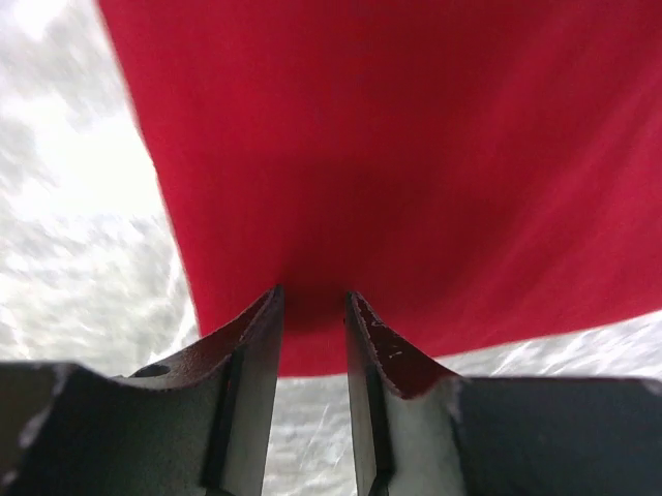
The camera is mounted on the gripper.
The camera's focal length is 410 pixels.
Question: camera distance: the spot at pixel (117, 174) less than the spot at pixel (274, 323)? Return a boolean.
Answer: false

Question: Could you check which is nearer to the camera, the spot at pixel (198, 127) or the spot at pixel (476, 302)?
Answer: spot at pixel (198, 127)

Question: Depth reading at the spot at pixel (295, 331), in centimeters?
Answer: 19.8

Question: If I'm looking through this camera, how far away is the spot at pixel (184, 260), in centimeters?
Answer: 17.6

